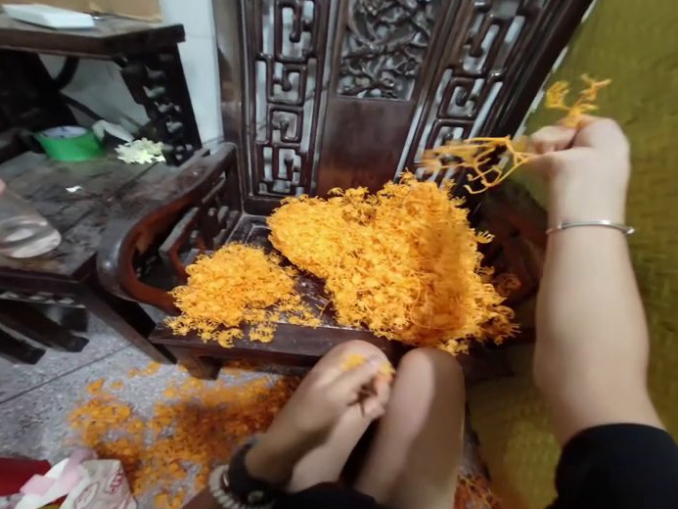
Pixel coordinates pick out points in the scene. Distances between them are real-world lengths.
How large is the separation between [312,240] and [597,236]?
1.420ft

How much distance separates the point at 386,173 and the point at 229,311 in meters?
0.527

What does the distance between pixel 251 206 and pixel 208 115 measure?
27.5cm

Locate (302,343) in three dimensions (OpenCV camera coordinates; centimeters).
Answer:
(-6.4, 20.4, 51.2)

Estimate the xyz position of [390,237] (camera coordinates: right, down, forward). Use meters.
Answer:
(0.092, -0.039, 0.580)

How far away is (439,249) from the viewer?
0.557m

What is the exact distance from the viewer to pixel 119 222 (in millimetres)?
366

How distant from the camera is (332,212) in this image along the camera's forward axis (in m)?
0.664

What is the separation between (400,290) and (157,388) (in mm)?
689

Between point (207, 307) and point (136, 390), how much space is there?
47.9 centimetres

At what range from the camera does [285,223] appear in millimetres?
637

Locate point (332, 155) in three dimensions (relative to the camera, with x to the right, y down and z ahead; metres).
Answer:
(-0.018, -0.289, 0.721)

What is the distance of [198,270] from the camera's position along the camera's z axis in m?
0.528

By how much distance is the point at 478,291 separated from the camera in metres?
0.469

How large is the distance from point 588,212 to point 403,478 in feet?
1.397

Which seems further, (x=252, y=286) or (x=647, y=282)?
(x=252, y=286)

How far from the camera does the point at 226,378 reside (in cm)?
74.4

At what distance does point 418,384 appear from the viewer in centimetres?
39.9

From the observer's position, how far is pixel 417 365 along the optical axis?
0.415 meters
